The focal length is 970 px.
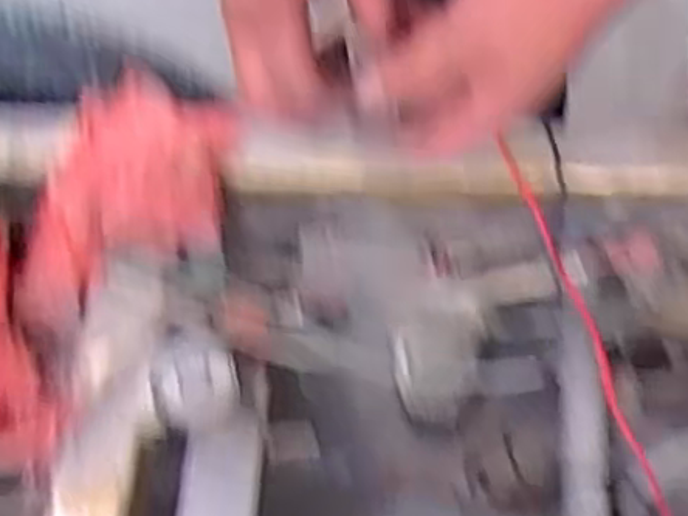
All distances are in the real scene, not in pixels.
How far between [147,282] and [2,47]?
0.239 metres

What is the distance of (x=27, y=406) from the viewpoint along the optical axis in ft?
1.731

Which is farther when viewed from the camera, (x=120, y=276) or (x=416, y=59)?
(x=120, y=276)

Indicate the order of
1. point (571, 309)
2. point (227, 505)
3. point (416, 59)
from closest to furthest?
point (416, 59)
point (227, 505)
point (571, 309)

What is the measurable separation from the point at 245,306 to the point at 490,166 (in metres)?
0.160

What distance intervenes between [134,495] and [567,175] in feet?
0.965

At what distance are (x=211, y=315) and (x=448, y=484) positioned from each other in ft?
1.472

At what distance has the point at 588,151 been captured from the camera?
547mm

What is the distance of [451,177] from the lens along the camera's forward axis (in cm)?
56.0

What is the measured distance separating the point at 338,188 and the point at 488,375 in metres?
0.421

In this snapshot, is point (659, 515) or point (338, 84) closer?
point (338, 84)

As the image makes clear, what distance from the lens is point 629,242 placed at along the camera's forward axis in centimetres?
55.6

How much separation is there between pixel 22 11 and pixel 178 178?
0.231 metres

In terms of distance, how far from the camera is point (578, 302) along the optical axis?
1.914 ft

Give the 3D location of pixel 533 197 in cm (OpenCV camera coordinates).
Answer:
(11.0, -3.5, 55.5)

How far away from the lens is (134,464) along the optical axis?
507mm

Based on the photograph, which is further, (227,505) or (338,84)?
(227,505)

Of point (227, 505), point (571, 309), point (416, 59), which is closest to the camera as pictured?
point (416, 59)

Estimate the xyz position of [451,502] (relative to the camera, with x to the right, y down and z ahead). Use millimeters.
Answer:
(103, 234, 903)

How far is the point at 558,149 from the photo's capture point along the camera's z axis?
0.549 m

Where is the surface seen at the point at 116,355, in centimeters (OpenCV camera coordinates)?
(-12.0, 5.3, 52.8)

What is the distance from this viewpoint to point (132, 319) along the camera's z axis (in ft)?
1.762

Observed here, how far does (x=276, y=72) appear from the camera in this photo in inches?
17.11
